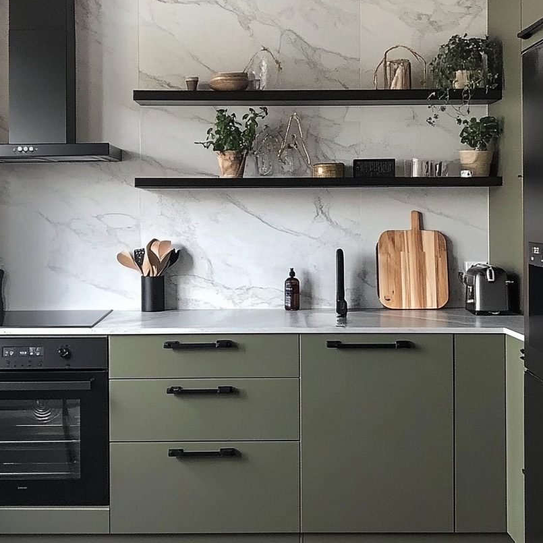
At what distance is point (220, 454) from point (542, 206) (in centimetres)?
166

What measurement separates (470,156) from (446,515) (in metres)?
1.57

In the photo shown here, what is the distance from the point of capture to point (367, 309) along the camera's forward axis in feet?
12.9

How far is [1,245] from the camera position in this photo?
12.9ft

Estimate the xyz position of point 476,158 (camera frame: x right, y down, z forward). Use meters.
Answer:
(0.93, -0.51, 3.72)

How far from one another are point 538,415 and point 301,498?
47.8 inches

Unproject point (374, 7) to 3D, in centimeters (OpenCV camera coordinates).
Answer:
(49, -126, 390)

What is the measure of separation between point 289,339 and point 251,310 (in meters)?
0.59

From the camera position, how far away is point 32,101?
3663mm

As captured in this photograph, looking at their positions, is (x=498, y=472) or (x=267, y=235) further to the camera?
(x=267, y=235)

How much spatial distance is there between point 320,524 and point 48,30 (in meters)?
2.45

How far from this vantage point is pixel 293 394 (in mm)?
3342

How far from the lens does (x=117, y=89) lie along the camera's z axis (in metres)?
3.90

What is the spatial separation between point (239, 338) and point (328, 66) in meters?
1.44

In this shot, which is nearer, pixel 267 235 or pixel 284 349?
pixel 284 349

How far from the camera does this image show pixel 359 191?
3.97 metres

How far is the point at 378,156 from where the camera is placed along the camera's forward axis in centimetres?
394

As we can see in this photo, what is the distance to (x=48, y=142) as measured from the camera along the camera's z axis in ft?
12.0

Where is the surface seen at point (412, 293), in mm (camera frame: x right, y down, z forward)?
(672, 103, 3924)

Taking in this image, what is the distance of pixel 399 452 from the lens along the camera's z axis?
335 cm
